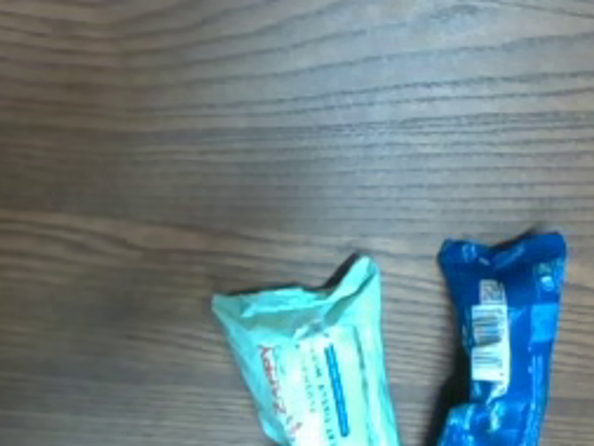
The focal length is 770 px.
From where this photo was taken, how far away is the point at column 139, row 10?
Maybe 35 cm.
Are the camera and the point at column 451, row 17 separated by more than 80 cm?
No.
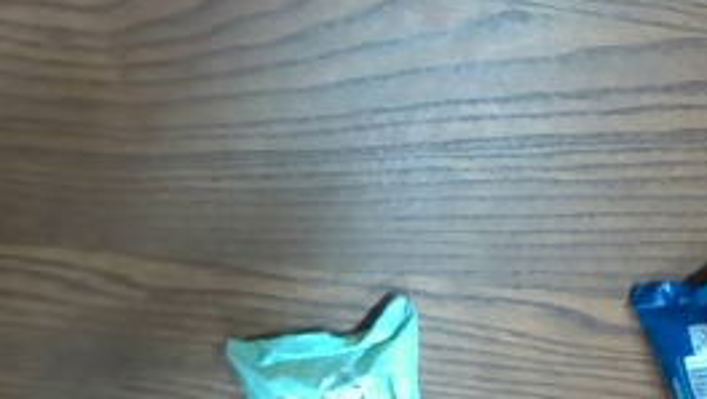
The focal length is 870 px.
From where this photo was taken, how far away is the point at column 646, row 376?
Maybe 39 cm.
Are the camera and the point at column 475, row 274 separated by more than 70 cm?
No.
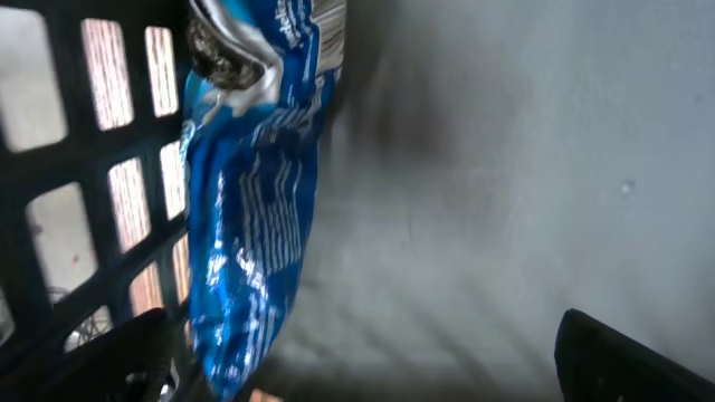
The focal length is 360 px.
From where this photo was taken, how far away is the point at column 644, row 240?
Maybe 20 cm.
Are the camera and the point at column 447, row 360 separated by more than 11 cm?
Yes.
